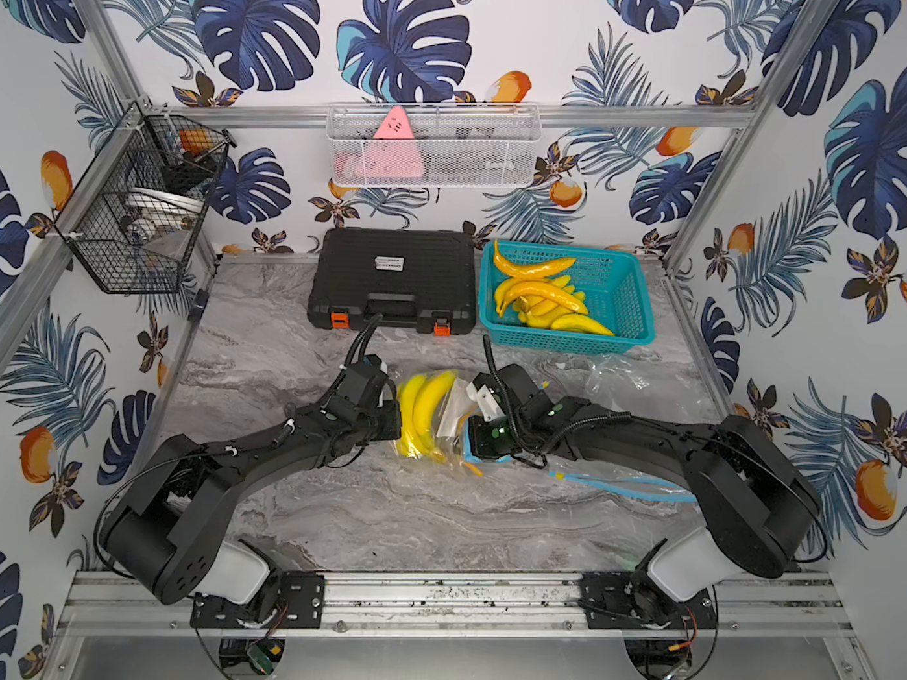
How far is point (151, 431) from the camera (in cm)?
99.9
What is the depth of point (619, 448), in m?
0.569
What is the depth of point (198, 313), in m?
1.130
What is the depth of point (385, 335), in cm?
109.1
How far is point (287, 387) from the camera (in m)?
1.004
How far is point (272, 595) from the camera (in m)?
0.670
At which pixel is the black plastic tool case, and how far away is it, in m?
(388, 280), 1.103 m
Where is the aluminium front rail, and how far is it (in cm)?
(493, 608), 76.1 cm
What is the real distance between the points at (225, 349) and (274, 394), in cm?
17.6
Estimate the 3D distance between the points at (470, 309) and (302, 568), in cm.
58.4
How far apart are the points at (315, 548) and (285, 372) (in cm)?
36.1
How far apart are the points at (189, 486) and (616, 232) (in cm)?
112.0
